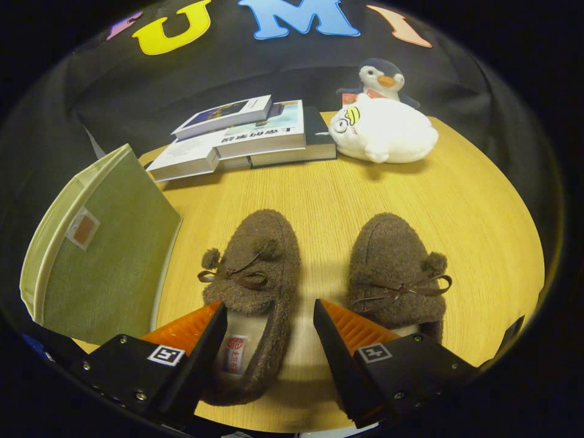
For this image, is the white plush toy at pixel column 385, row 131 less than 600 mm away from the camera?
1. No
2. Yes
2. Yes

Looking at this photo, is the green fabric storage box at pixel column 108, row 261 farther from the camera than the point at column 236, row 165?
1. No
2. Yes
1. No

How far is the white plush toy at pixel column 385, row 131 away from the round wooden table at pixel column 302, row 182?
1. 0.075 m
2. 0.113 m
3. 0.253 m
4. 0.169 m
4. 0.169 m

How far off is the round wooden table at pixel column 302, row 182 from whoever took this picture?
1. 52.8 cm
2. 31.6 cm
2. 31.6 cm

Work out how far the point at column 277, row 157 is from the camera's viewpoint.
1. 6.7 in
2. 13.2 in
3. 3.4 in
2. 13.2 in

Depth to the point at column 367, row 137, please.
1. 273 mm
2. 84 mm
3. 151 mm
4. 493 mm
1. 273 mm

